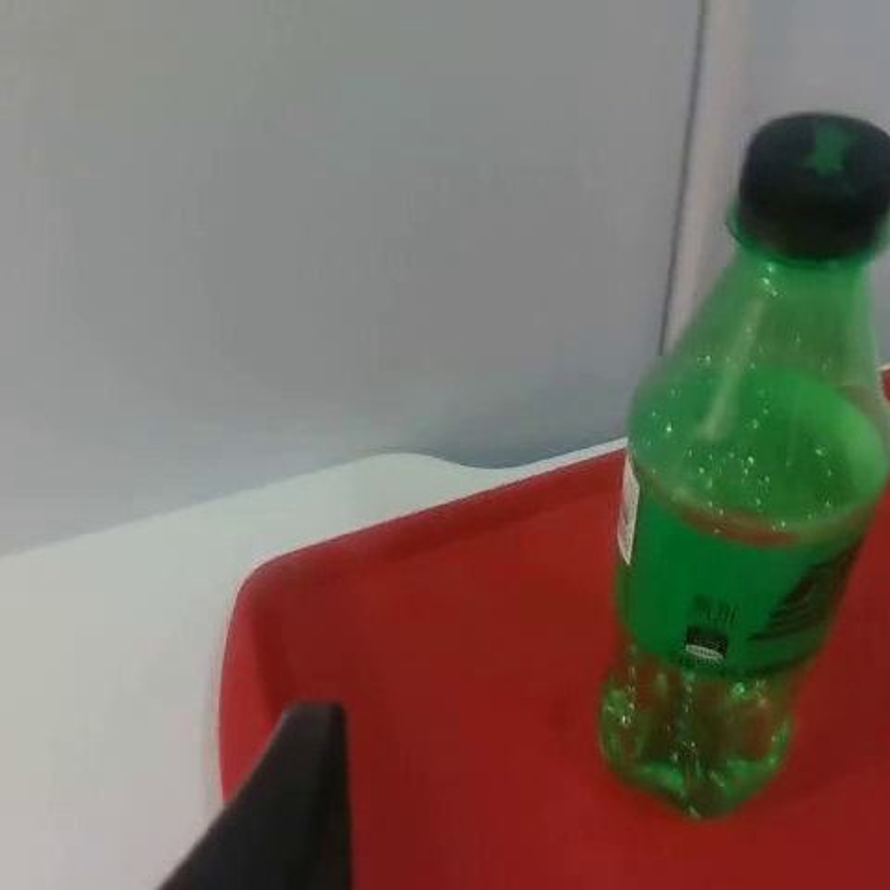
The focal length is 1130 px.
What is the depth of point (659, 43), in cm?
39.8
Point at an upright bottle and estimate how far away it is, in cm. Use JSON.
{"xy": [742, 503], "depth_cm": 25.9}
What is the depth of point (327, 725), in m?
0.11
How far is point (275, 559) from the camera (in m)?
0.45
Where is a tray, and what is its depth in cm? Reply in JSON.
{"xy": [408, 649], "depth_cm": 42.6}
